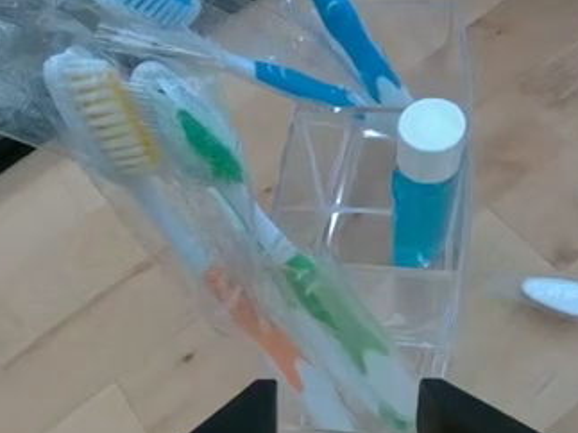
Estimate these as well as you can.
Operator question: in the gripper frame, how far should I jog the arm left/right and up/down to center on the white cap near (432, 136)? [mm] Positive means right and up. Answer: [37, 40]
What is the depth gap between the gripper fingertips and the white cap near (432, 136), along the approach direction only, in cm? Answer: 10.4
